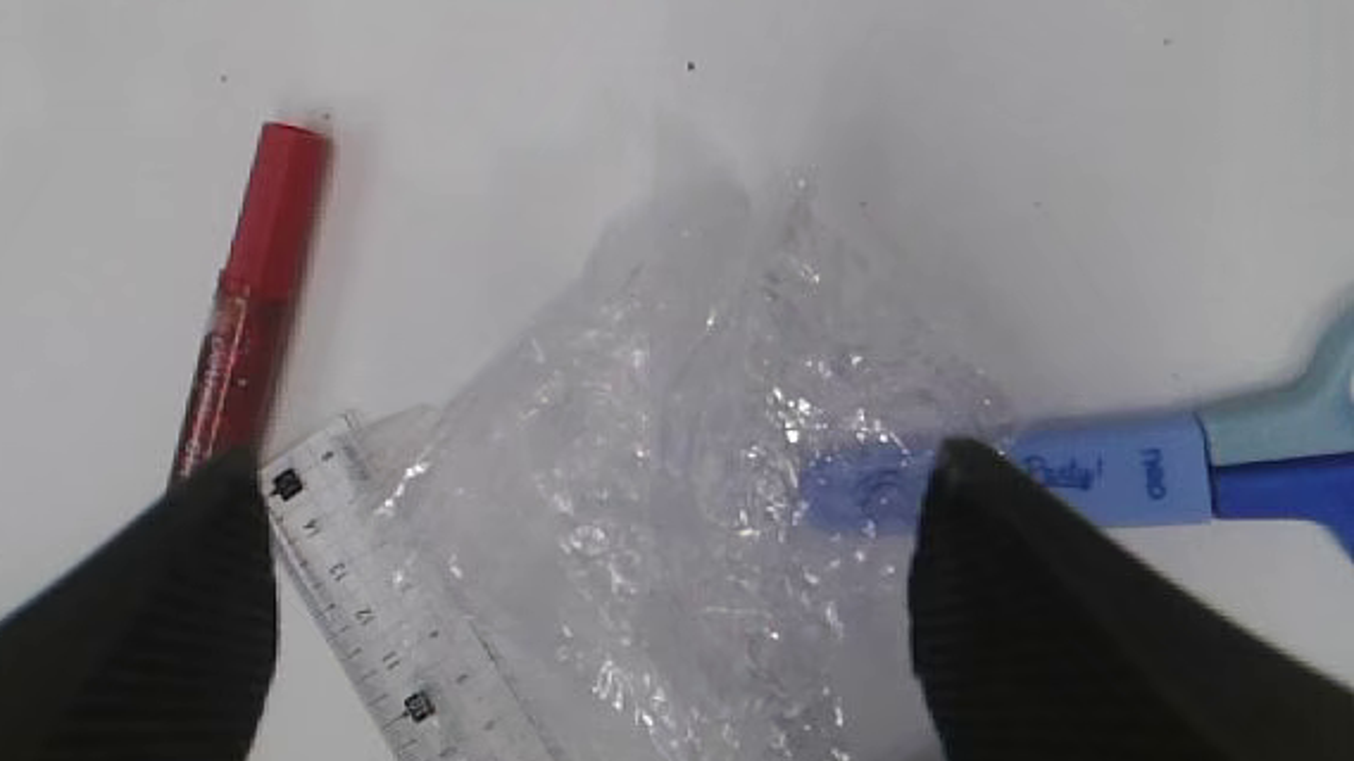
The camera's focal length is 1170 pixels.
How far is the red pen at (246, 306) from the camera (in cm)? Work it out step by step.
Real span ≈ 1.5 cm
Endpoints: (216, 299), (294, 319)
Span in pixels = sqrt((294 - 216)^2 + (319 - 299)^2) = 81 px
Depth = focal length * real span / span in pixels = 1170 * 1.5 / 81 = 21.7 cm
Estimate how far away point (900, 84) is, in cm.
20.5
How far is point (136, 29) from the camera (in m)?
0.232
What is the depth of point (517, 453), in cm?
22.4
